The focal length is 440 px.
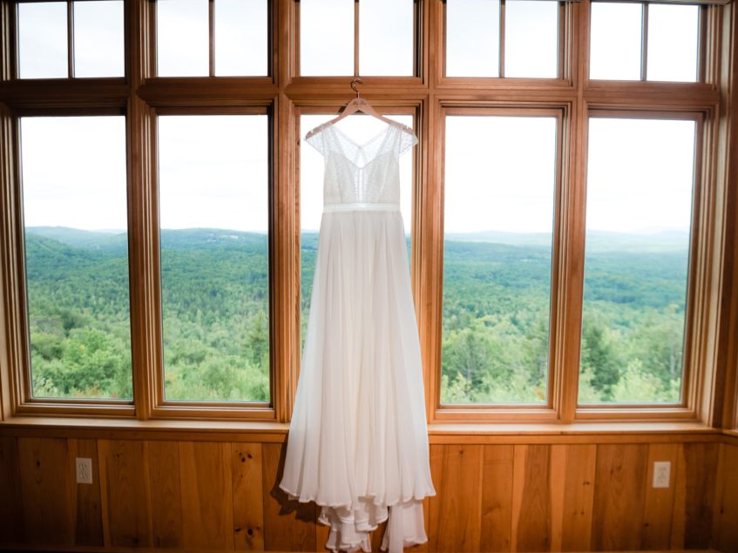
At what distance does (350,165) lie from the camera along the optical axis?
5.46ft

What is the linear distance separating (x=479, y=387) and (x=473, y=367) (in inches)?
3.7

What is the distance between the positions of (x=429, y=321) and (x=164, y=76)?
1549mm

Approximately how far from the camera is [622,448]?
191cm

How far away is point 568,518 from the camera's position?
1914 millimetres

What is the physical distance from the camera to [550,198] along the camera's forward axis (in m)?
1.92

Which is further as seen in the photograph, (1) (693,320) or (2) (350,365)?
(1) (693,320)

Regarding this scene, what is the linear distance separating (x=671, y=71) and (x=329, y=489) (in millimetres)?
2217

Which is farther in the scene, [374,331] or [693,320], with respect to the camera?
[693,320]

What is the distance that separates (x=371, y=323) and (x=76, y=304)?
1.35 m

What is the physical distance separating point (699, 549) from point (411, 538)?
4.24 ft

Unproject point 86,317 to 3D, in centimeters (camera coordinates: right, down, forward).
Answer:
(-127, 18, 193)

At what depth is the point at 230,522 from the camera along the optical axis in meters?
1.88

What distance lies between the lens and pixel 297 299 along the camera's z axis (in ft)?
6.10

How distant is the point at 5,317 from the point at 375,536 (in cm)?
187

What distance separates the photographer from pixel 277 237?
1828 mm

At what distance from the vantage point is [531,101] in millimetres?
1851

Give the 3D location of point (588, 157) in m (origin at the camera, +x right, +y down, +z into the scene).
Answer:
(0.94, -0.51, 1.91)

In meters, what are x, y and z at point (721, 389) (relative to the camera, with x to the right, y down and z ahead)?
(1.52, 0.49, 1.94)

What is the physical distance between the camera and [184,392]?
6.36 feet
